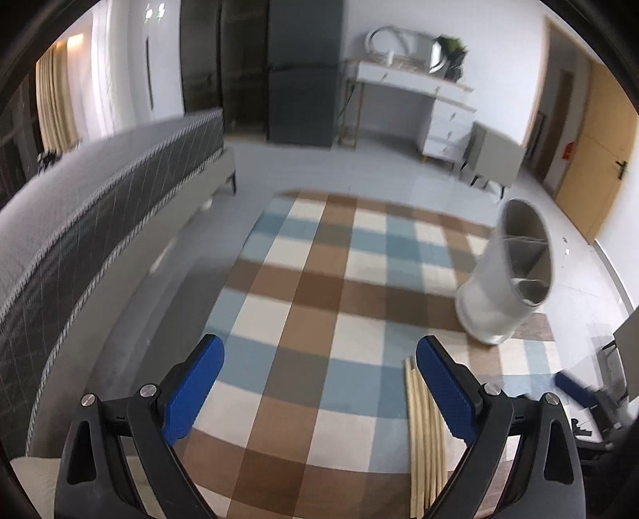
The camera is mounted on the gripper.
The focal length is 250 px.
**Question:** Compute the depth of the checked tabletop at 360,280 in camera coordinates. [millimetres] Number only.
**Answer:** 355

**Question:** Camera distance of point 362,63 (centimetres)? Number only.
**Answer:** 115.7

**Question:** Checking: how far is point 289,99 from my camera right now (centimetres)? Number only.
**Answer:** 138.6

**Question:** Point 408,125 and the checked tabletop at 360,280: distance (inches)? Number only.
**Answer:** 83.8

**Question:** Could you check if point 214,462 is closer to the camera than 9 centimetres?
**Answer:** No.

